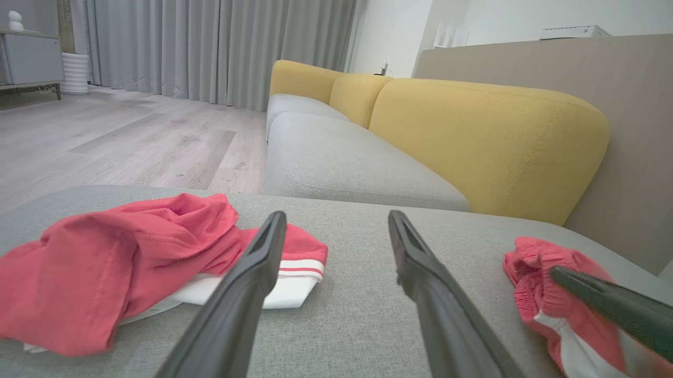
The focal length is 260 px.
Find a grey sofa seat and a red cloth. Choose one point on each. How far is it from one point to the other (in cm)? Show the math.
Grey sofa seat: pixel (333, 161), depth ≈ 71.9 cm
Red cloth: pixel (111, 260), depth ≈ 16.9 cm
Difference across the image ≈ 20.6 cm
Depth difference = 71.9 - 16.9 = 55.0 cm
Distance = sqrt(difference across the image^2 + depth difference^2) = sqrt(20.6^2 + 55.0^2) = 58.7 cm
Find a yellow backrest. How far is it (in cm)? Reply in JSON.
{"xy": [510, 140], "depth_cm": 71.6}
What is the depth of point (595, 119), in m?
0.668
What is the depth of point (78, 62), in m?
2.183
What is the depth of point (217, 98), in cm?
327.9
